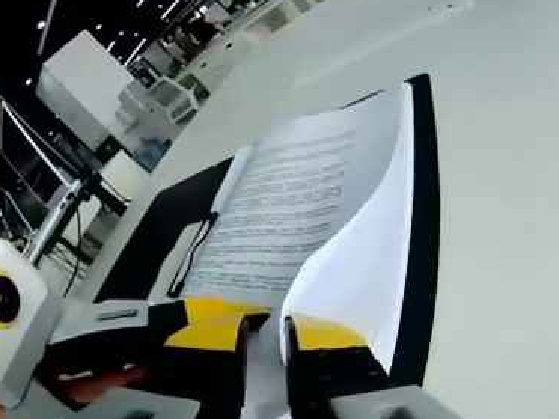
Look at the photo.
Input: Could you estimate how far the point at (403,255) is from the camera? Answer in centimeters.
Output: I'd say 15.1 cm.
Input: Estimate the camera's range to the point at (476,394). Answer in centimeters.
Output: I'd say 8.9 cm.
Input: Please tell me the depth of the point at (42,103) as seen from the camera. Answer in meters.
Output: 3.822 m from the camera.
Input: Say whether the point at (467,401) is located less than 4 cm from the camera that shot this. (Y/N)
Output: N
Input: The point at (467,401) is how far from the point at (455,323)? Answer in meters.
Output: Approximately 0.036 m.
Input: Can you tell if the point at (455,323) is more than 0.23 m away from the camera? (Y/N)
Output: N
